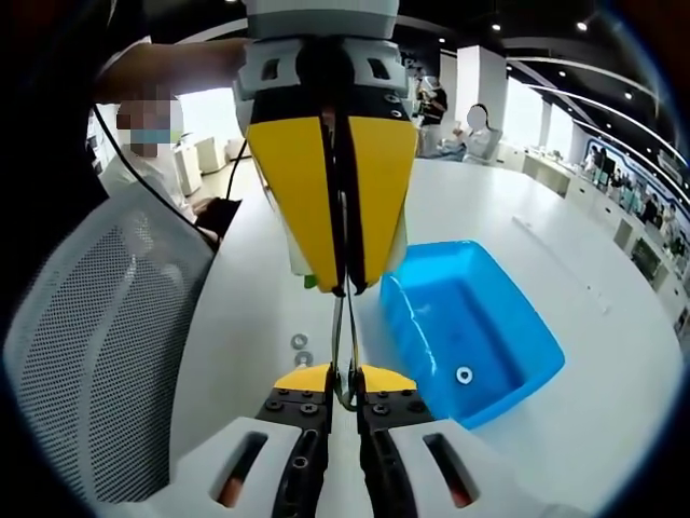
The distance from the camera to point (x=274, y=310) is 22.0 centimeters.
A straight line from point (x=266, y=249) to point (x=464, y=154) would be 209.3 centimeters long.
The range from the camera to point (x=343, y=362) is 17.7 centimeters.
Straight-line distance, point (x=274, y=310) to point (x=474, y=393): 20.3 centimeters.
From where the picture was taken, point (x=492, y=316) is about 19.6 centimeters away.
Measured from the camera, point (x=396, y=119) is 6.0 centimeters away.
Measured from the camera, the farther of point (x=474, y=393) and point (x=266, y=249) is point (x=266, y=249).
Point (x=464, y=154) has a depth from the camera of 172.7 centimeters.
